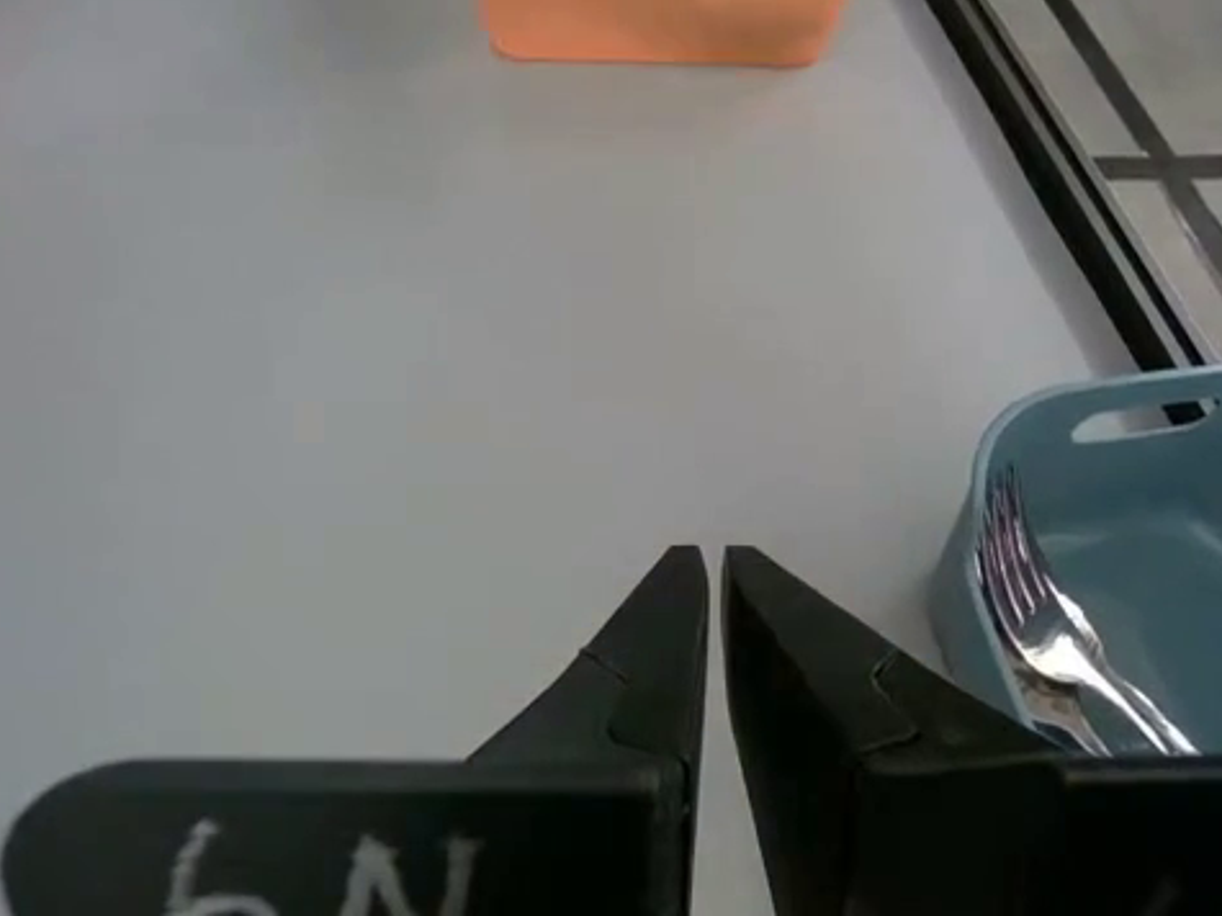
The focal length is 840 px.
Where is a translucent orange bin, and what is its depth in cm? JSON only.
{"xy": [649, 27], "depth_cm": 40.4}
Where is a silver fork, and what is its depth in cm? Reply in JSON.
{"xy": [1045, 623], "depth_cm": 25.6}
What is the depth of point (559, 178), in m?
0.365
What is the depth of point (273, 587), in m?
0.261
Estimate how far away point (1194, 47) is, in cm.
191.4
